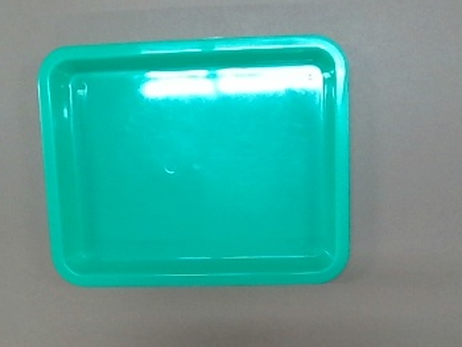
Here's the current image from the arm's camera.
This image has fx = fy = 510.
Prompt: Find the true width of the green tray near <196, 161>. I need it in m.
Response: It measures about 0.331 metres.

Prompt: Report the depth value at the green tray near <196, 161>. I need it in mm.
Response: Looks like 576 millimetres.

